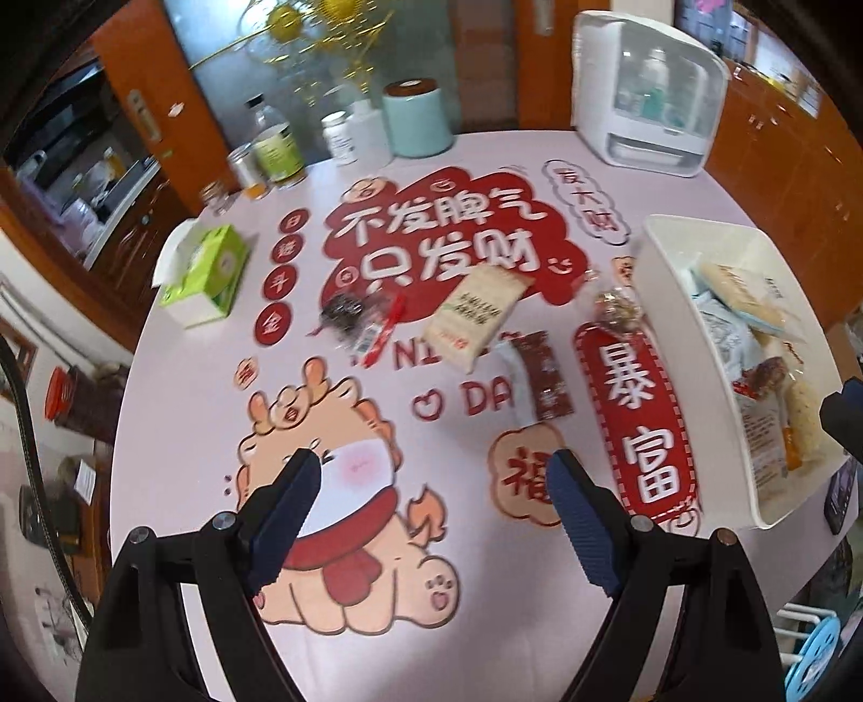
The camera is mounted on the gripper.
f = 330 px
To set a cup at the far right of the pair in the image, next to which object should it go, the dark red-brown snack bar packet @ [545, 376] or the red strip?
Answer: the dark red-brown snack bar packet
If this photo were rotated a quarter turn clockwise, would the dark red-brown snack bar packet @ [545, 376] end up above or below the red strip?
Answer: below
